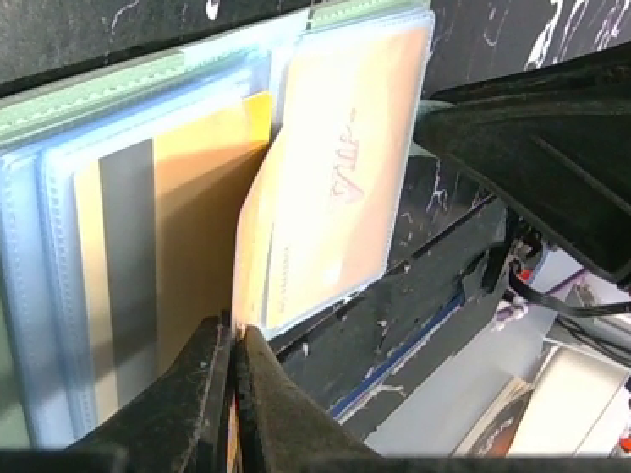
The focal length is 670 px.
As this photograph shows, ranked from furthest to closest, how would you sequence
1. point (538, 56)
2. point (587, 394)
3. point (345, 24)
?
point (587, 394) > point (538, 56) > point (345, 24)

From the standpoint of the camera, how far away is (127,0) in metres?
0.117

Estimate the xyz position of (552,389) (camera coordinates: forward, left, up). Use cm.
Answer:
(84.9, -29.0, -18.9)

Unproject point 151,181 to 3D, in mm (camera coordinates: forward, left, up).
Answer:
(128, 32, 11)

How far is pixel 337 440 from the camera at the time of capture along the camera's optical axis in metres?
0.083

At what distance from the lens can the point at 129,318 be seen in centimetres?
14.0

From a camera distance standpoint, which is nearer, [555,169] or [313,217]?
[313,217]

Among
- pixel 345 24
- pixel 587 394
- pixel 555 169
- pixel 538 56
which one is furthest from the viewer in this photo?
pixel 587 394

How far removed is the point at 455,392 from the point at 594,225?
12.95 inches

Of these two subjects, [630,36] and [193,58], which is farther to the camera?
[630,36]

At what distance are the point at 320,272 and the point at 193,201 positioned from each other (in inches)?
3.05

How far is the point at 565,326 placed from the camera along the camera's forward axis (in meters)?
0.819

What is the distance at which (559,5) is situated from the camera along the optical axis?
0.311 m

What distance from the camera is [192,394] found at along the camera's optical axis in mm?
95

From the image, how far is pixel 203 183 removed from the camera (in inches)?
5.57

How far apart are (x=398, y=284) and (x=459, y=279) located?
0.306 ft

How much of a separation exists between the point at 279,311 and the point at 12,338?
94 millimetres

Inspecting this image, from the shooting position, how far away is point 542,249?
474mm

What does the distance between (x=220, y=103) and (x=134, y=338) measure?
2.16 inches

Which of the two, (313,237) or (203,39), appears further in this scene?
(313,237)

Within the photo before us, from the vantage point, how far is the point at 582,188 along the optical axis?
0.220 meters

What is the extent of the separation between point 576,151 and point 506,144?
20mm

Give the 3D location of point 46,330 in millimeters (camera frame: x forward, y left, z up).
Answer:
(124, 52, -18)
